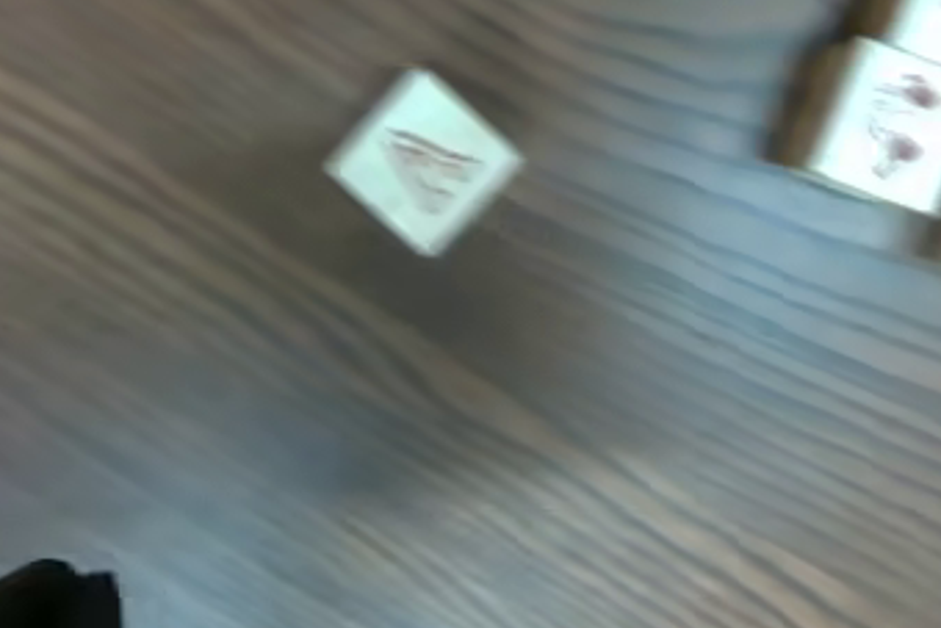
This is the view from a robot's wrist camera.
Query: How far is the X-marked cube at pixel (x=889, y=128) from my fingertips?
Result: 0.146m.
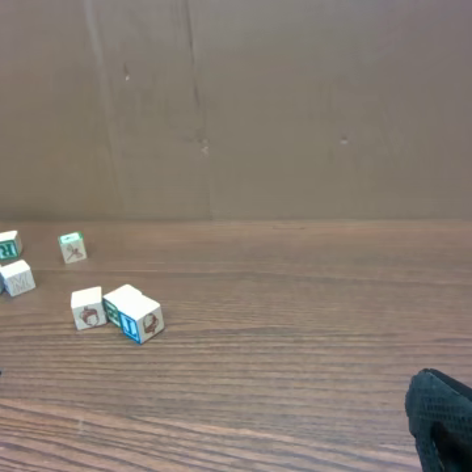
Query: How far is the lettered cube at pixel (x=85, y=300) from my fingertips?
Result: 0.359m.
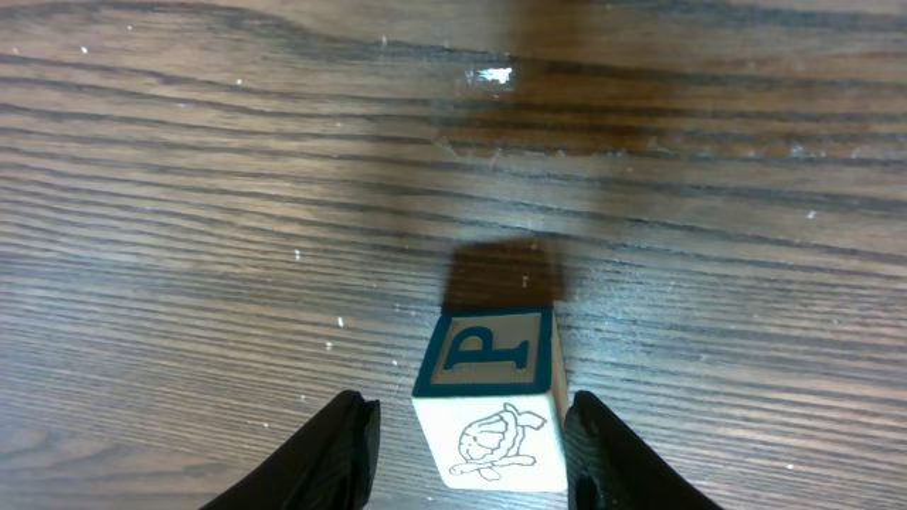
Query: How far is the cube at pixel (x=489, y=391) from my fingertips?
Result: 0.010m.
